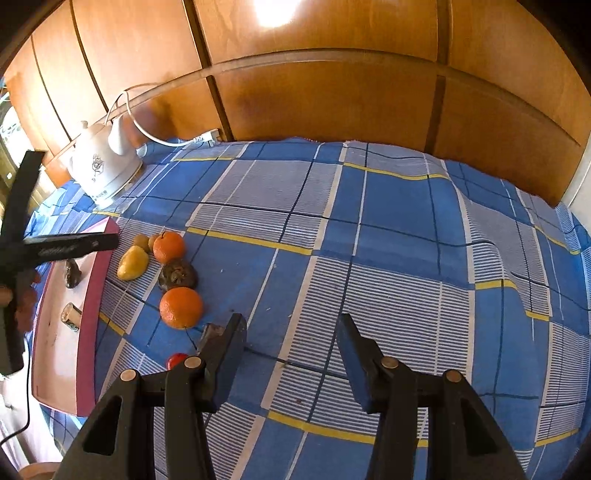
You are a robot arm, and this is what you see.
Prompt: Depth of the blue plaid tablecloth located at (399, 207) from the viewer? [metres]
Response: 0.246 metres

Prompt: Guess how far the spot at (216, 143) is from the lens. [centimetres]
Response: 40.7 centimetres

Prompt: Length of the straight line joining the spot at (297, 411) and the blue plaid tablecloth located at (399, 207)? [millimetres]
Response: 239 millimetres

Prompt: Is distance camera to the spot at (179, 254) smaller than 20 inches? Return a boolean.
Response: True

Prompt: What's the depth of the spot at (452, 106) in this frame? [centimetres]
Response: 22.6 centimetres

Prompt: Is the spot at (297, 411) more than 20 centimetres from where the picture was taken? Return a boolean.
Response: False

